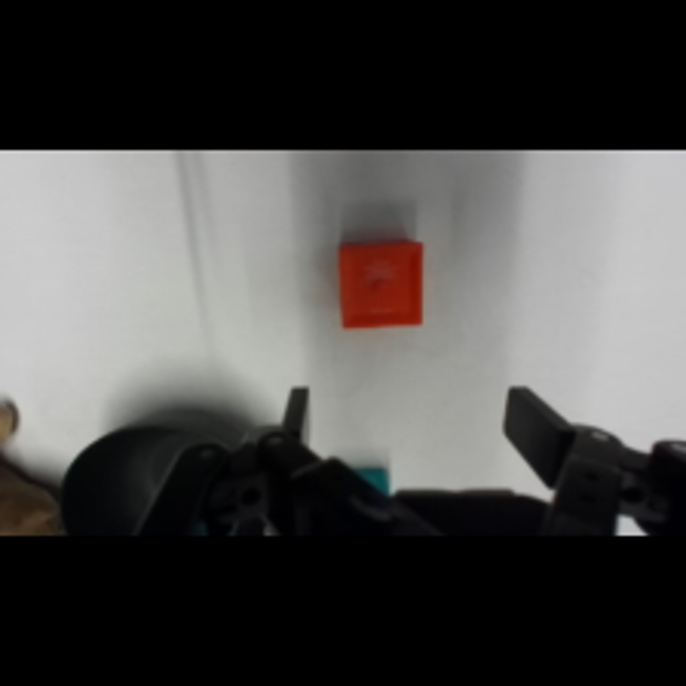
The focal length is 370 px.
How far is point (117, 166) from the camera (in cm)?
27.2
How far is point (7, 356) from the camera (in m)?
0.31
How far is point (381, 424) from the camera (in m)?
0.33
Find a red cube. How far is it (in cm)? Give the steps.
Location: (381, 283)
Opposite edges: (379, 243), (379, 326)
Span in the image = 326 − 243 = 83 px
True span ≈ 5.5 cm
Distance from the camera = focal length × true span ÷ span in the image = 370 × 5.5 ÷ 83 = 24.5 cm
